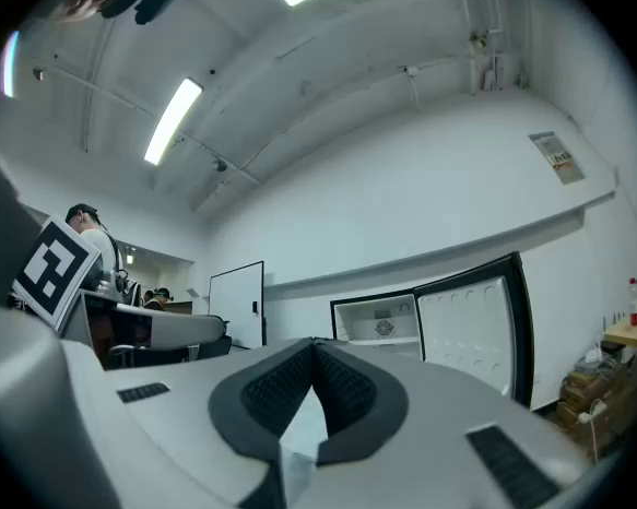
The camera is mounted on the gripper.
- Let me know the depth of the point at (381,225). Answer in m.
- It's 1.27 m away.
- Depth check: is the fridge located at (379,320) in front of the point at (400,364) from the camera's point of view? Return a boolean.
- False
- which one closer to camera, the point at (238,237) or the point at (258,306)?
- The point at (258,306) is the nearer one.
